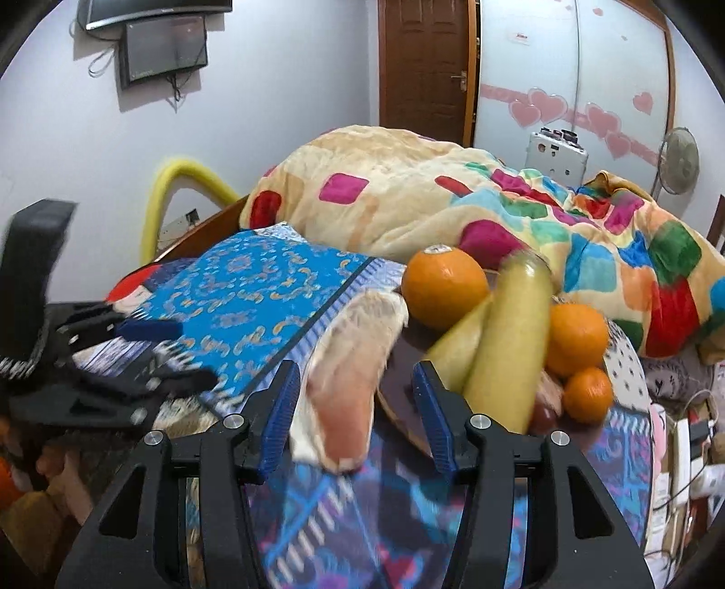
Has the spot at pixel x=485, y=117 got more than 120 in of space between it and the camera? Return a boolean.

false

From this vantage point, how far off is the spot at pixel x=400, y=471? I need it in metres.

0.135 m

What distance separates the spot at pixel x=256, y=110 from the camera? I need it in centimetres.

121.6 cm

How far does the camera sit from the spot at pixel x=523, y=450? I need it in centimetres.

6.4 cm

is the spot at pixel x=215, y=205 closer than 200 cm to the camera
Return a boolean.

true

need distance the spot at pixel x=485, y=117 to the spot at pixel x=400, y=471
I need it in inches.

80.9 in

